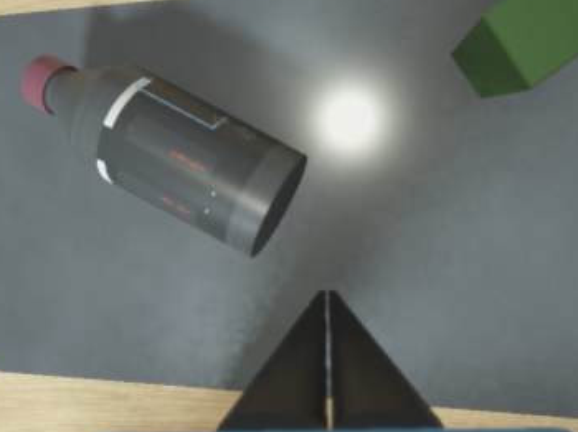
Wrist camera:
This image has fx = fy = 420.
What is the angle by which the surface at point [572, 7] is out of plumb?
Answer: Around 90°.
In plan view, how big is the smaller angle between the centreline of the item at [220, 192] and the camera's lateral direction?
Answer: Around 25°.
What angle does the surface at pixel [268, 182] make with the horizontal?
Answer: Around 33°.
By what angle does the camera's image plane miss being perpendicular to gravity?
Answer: Around 20°.
